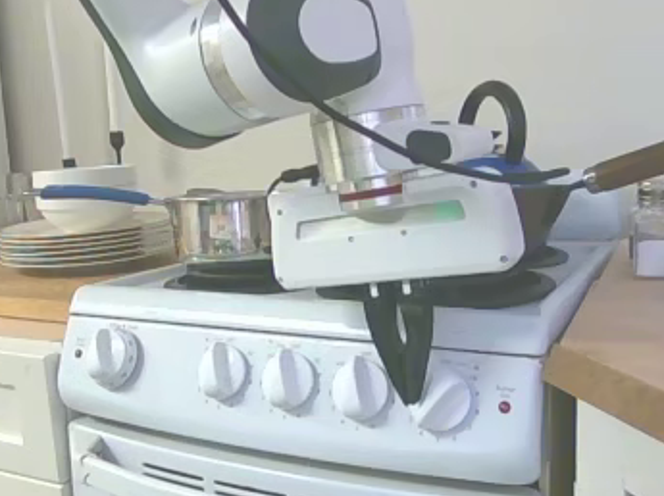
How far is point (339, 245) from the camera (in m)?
0.586
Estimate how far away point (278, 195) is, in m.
0.626
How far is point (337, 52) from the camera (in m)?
0.476
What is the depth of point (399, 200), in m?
0.554
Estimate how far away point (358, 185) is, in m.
0.557
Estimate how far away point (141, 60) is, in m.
0.528
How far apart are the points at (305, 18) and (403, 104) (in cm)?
11.2
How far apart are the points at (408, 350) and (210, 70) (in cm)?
25.4
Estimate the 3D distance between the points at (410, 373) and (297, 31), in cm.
27.2
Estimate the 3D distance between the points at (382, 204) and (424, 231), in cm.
3.8
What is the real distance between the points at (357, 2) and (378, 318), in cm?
23.5
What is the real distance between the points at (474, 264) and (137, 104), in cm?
26.4
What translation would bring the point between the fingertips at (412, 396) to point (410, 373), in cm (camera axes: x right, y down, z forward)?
-0.3, -2.1, -1.4
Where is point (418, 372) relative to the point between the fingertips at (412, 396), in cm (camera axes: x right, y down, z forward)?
0.2, -2.3, -1.7
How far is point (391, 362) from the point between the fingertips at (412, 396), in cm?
3.4
